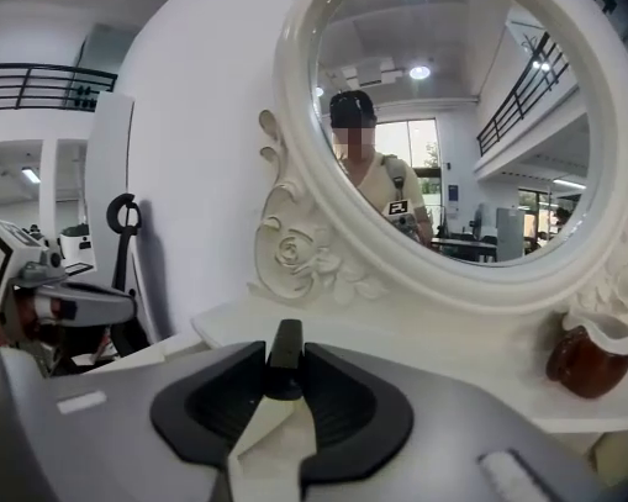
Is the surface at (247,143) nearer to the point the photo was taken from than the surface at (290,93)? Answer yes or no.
no

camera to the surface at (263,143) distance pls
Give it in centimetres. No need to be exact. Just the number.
32

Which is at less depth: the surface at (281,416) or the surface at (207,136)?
surface at (281,416)

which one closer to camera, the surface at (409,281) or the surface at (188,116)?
surface at (409,281)

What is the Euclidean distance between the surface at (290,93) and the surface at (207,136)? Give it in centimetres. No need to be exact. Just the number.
30

